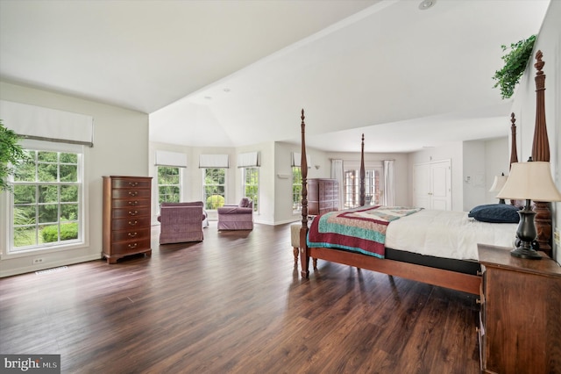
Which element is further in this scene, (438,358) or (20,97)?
(20,97)

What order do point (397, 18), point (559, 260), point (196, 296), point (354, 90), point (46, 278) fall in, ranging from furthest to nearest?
point (354, 90) > point (46, 278) > point (196, 296) > point (397, 18) > point (559, 260)

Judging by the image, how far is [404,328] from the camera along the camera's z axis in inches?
80.0

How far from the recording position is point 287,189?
7598 millimetres

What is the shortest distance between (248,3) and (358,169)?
26.1ft

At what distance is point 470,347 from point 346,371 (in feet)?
3.30

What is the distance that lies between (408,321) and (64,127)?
16.2 feet

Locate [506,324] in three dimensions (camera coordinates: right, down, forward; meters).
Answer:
(1.30, 0.79, 1.40)

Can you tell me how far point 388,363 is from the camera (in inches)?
64.3

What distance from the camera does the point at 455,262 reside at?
2.24 m

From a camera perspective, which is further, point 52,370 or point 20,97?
point 20,97

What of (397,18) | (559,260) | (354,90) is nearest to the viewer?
(559,260)

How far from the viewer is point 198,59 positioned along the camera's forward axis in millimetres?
2756

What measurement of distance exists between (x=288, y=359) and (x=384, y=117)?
176 inches

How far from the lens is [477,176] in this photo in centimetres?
667

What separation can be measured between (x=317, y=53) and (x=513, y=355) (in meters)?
3.02

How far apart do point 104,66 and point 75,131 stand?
1370mm

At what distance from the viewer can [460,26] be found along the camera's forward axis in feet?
9.59

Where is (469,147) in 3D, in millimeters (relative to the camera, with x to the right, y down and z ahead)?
(5196, -1097, 6691)

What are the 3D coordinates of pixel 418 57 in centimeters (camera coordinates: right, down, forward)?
(199, -186, 351)

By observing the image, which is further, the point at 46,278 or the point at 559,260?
the point at 46,278

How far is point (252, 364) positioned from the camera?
162cm

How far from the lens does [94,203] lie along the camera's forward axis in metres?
3.93
